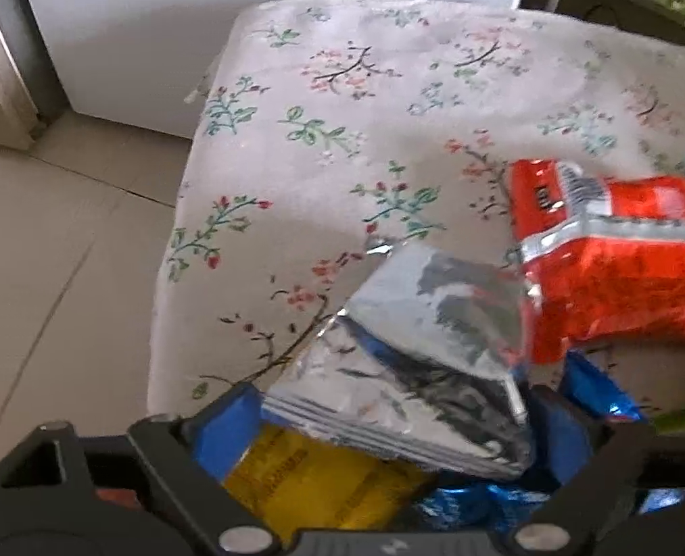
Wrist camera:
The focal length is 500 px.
In the real scene, point (278, 319) and point (241, 312) are separated by 1.5 cm, point to point.
The distance separating point (69, 269) and point (395, 65) is roughly 43.0 cm.
From the look of it, point (276, 85) is 25.1 cm from the camera.
In camera coordinates, point (395, 65) has a depth of 26.5 cm.
The distance from the camera to point (491, 251) comes out to 20.0 cm.
From point (276, 85) to point (491, 251) it is 14.2 cm.
